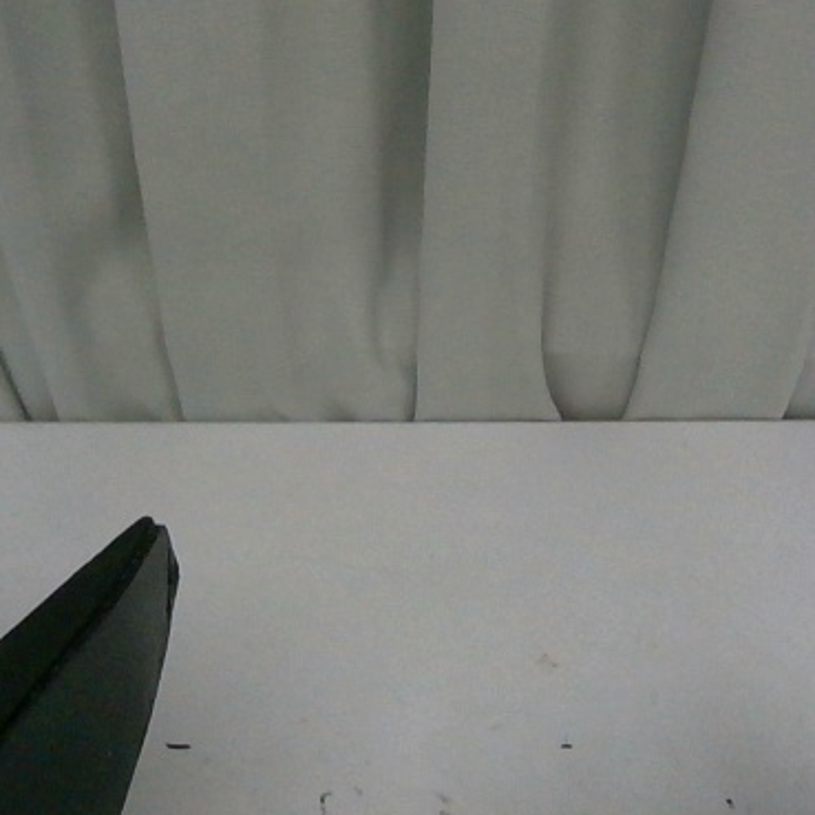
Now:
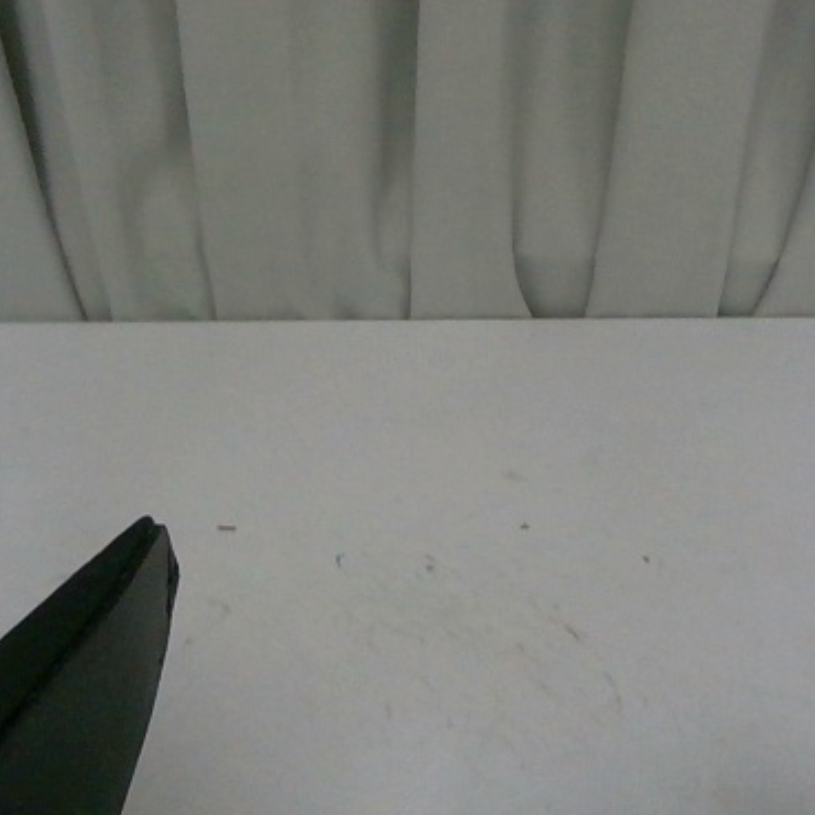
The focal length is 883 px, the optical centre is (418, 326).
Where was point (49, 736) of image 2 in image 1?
on the gripper
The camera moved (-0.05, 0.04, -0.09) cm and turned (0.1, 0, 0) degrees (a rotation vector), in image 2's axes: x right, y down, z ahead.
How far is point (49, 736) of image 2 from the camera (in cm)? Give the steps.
Match in image 1: it moves with the camera, so can't triangulate
Estimated depth ≈ 7.4 cm
